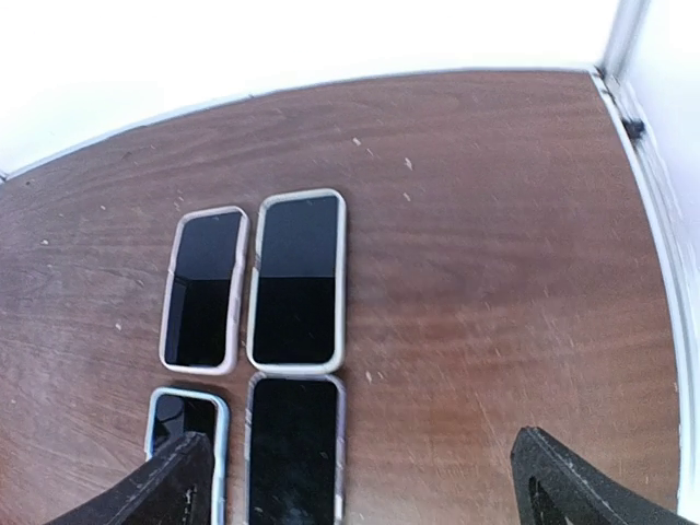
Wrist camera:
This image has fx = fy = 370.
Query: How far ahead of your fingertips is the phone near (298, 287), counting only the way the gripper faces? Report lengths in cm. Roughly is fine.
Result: 19
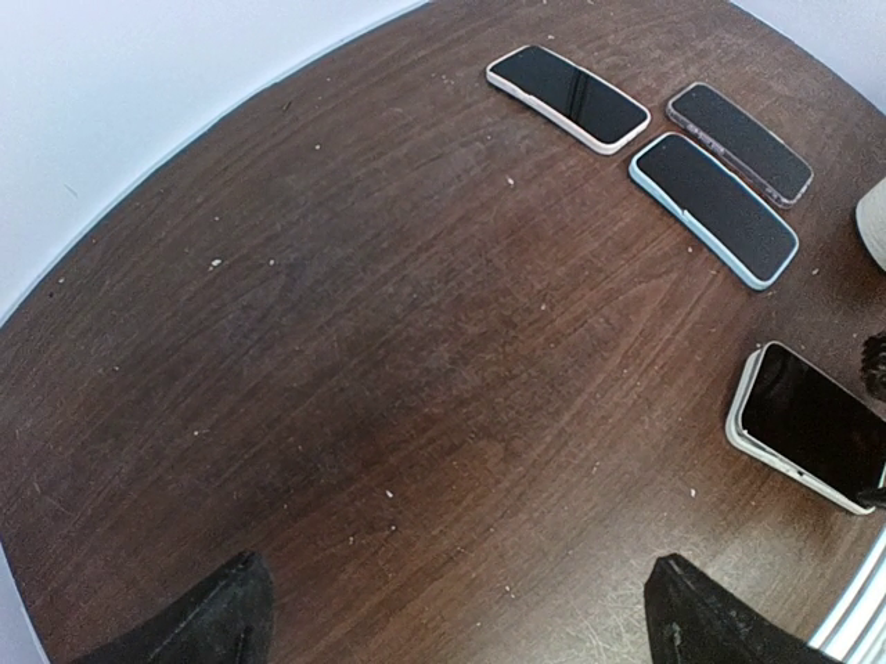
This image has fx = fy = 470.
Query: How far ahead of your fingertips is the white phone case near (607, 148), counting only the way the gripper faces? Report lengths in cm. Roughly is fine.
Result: 33
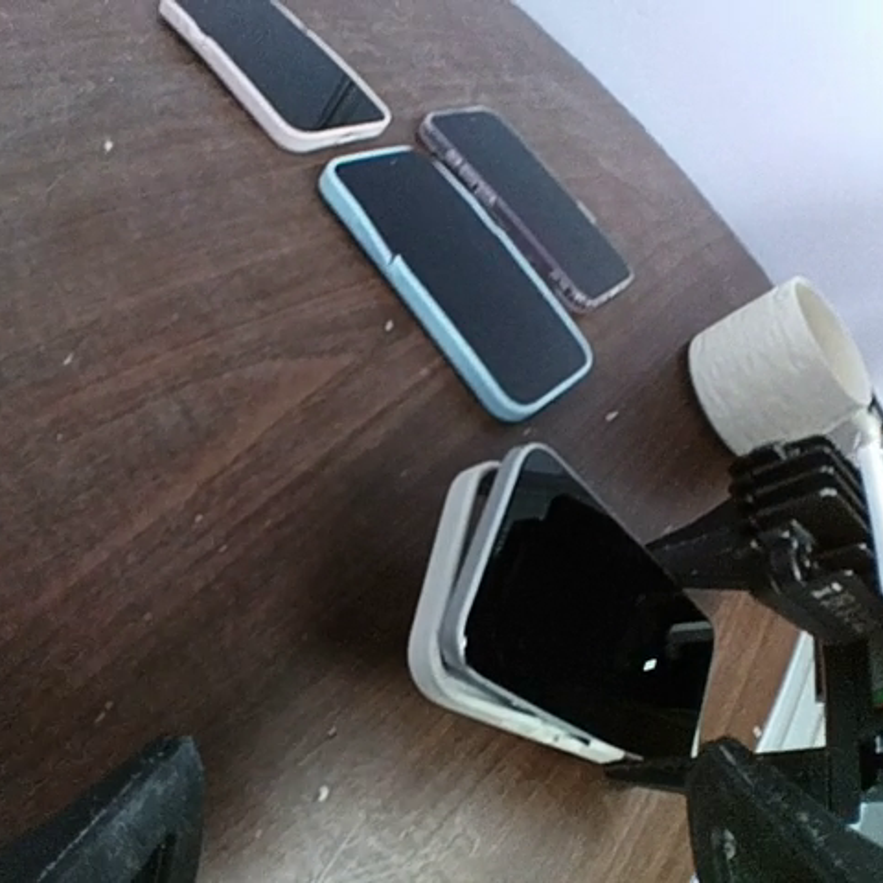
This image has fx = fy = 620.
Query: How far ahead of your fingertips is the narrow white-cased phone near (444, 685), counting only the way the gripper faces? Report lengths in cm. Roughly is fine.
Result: 5
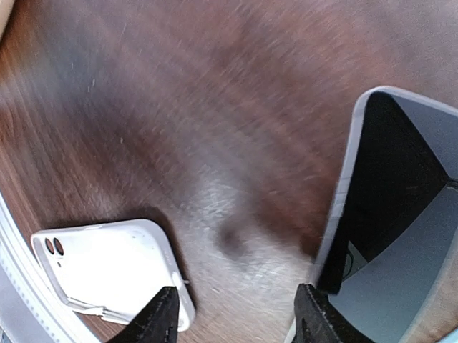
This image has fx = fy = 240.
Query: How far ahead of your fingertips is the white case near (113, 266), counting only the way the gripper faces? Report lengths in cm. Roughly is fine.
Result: 4
